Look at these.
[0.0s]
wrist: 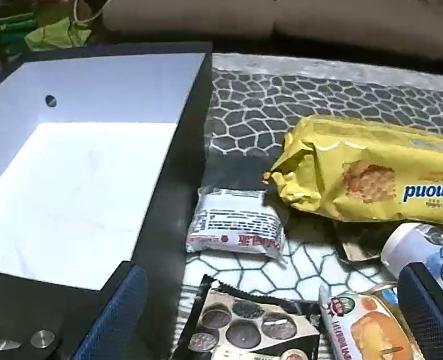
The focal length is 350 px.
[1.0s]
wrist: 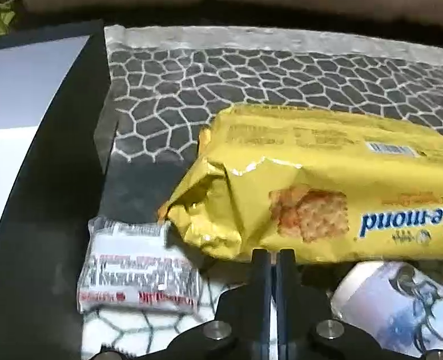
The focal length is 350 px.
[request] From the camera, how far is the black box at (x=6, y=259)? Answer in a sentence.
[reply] The distance from the camera to the black box at (x=6, y=259) is 13.4 centimeters.
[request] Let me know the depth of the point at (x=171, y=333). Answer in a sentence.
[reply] Seen from the camera, the point at (x=171, y=333) lies at a depth of 22.3 centimeters.
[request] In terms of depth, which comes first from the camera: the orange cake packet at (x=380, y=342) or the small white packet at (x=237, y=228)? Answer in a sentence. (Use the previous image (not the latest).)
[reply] Of the small white packet at (x=237, y=228) and the orange cake packet at (x=380, y=342), the one nearer the lens is the orange cake packet.
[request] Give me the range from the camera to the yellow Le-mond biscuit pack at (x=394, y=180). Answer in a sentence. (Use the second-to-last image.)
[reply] The image puts the yellow Le-mond biscuit pack at (x=394, y=180) at a depth of 26.4 centimeters.
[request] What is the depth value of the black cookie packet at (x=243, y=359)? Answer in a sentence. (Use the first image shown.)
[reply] The distance from the camera to the black cookie packet at (x=243, y=359) comes out to 22.7 centimeters.
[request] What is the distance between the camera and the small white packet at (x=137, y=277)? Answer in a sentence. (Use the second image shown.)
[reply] The depth at the small white packet at (x=137, y=277) is 21.4 centimeters.
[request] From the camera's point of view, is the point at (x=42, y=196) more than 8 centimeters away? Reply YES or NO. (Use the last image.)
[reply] YES.
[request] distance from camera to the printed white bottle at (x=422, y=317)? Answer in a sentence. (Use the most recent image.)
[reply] The camera is separated from the printed white bottle at (x=422, y=317) by 16.2 centimeters.
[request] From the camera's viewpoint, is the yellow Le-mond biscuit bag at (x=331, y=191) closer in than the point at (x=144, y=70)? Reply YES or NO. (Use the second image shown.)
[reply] YES.
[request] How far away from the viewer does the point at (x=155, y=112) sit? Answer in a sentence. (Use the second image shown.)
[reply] As far as I can tell, the point at (x=155, y=112) is 38.8 centimeters from the camera.
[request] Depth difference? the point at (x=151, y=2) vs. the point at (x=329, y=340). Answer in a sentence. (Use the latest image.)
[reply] The range offset of the point at (x=151, y=2) beyond the point at (x=329, y=340) is 87.0 centimeters.
